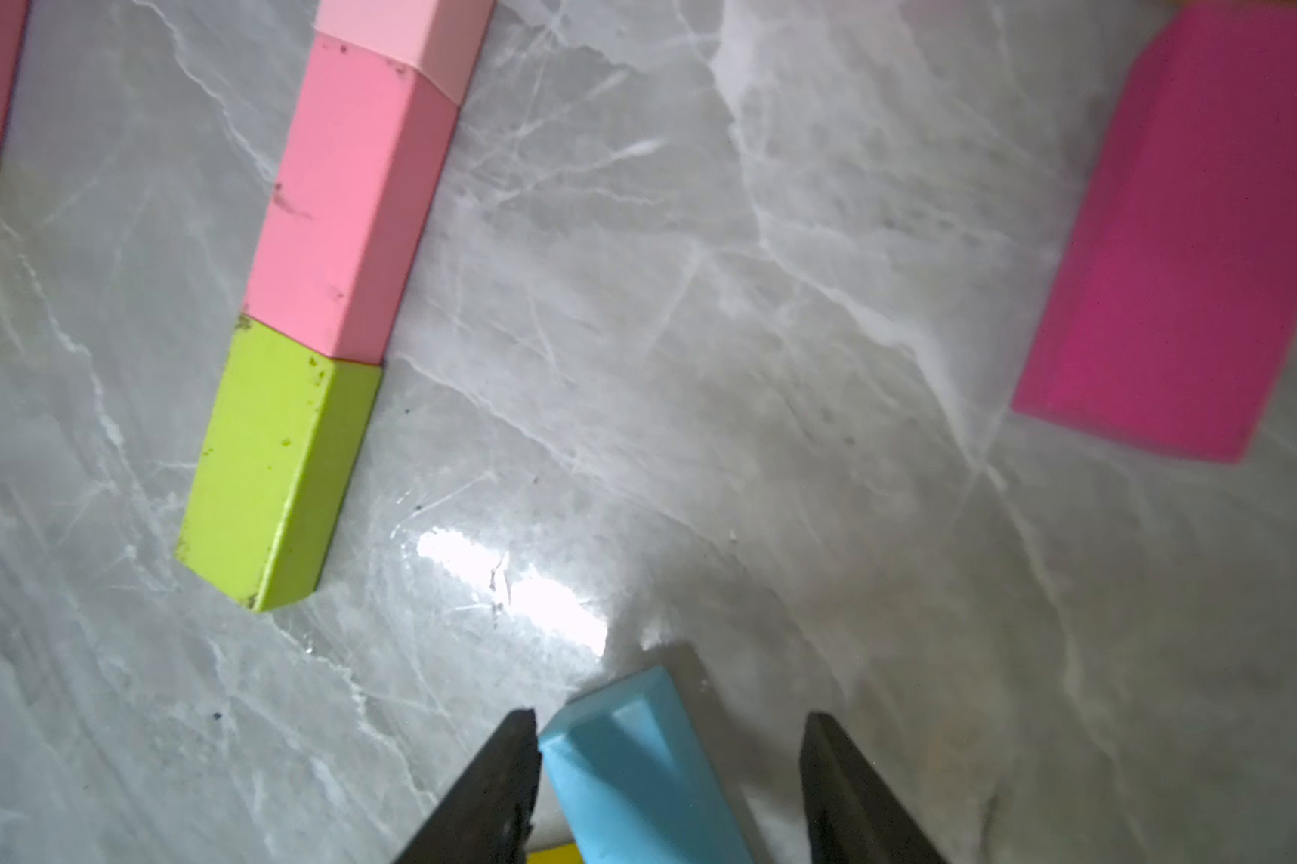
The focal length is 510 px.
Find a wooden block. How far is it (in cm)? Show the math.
Location: (294, 401)
Endpoints: (231, 597), (309, 349)
Size in the image = sqrt((309 - 231)^2 + (597 - 349)^2) = 260 px
Actual size: about 6.0 cm
Depth = focal length * actual size / size in the image = 510 * 6.0 / 260 = 11.8 cm
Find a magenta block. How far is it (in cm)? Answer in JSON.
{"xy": [370, 134], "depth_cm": 10.8}
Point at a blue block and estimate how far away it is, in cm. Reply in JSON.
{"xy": [653, 822], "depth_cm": 9.9}
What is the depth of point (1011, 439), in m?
0.10
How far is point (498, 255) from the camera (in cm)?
11.9
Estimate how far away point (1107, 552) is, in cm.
9.3
